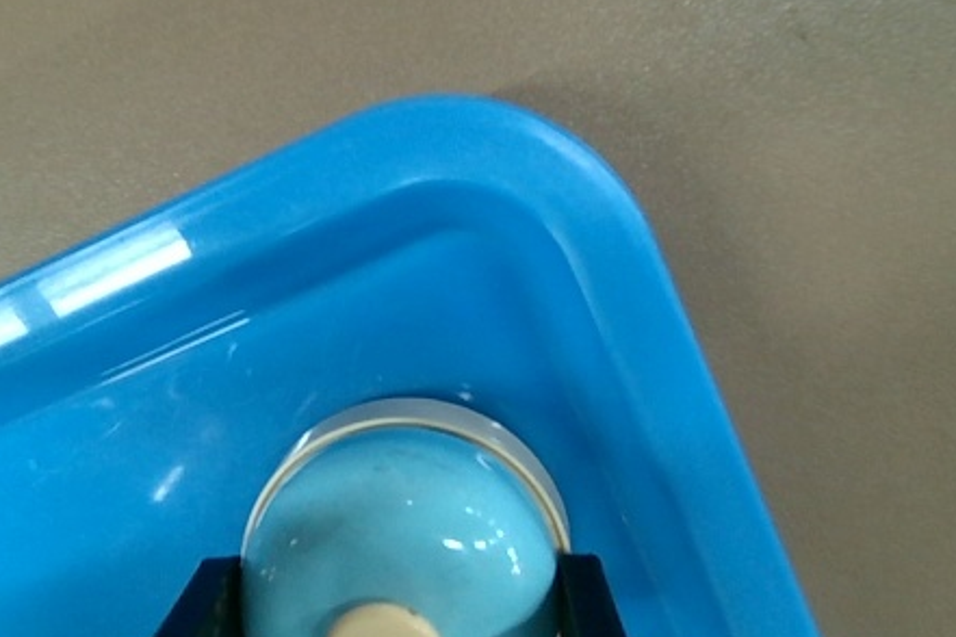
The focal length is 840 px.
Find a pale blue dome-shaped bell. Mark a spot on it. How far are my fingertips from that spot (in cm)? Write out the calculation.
Where the fingertips would meet: pixel (398, 592), depth ≈ 16.4 cm
Pale blue dome-shaped bell: pixel (402, 599), depth ≈ 13.4 cm
Forward = object depth - fingertip depth = 13.4 - 16.4 = -3.0 cm
Right of the fingertips ≈ 0.3 cm
Down from the fingertips ≈ -1.0 cm
Distance = sqrt(forward^2 + right^2 + down^2) = sqrt((-3.0)^2 + 0.3^2 + (-1.0)^2) = 3.2 cm
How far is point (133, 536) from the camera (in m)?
0.18
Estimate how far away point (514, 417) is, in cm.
16.8
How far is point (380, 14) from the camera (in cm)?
16.1
